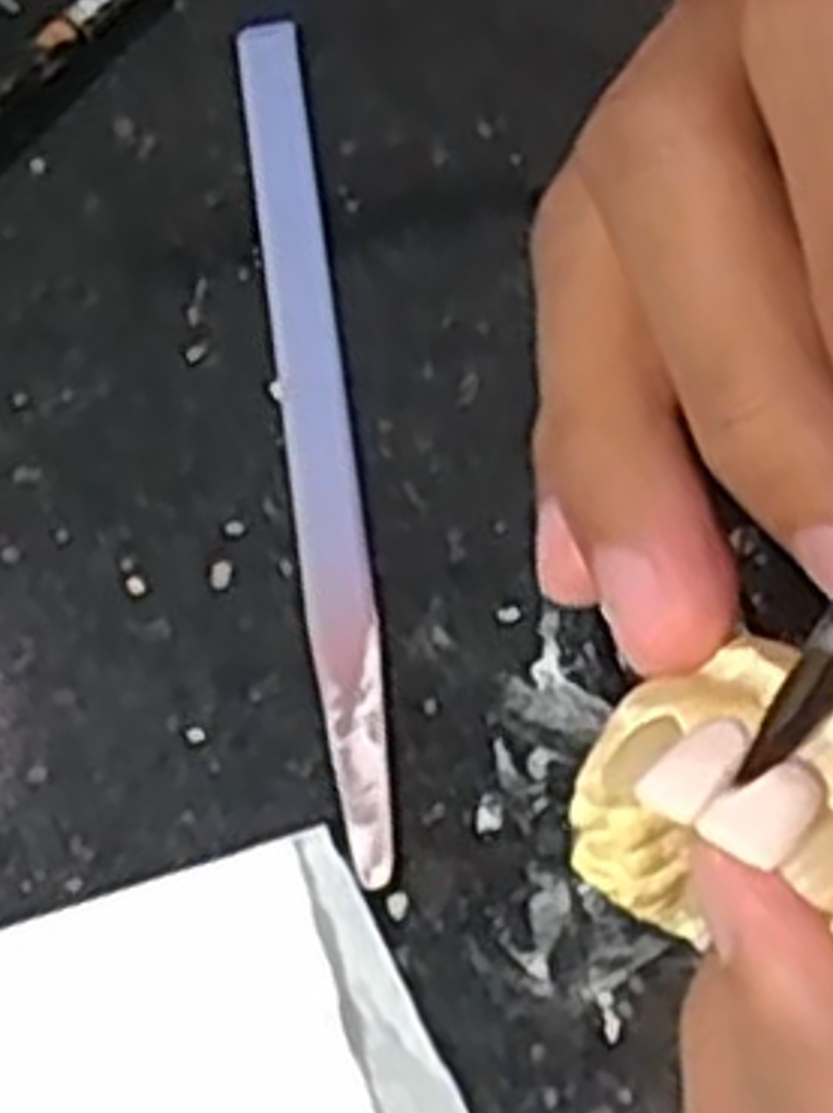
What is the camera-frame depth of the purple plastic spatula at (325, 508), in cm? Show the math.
Edges: (263, 25), (381, 891)
Real span across the line of sight ≈ 12.6 cm
Apparent span = √((381 - 263)² + (891 - 25)²) = 874 px
Focal length ≈ 1850 px
Distance = focal length · real span / apparent span = 1850 · 12.6 / 874 = 26.7 cm
